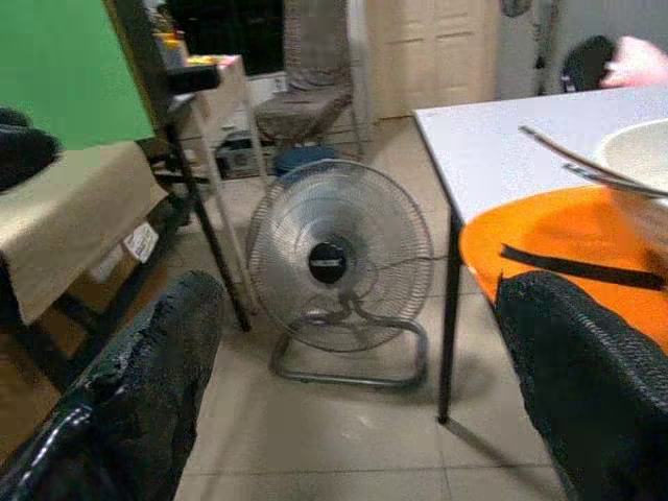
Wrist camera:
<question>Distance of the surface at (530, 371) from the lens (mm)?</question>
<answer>The camera is 83 mm from the surface at (530, 371).</answer>
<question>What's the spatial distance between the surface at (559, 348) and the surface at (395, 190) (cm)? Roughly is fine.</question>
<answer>About 78 cm, straight-line.</answer>
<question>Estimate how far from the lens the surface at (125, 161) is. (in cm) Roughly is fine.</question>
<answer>60 cm or so.</answer>
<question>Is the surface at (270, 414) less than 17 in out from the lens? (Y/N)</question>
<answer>N</answer>
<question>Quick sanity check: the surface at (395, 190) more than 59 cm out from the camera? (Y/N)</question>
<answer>Y</answer>
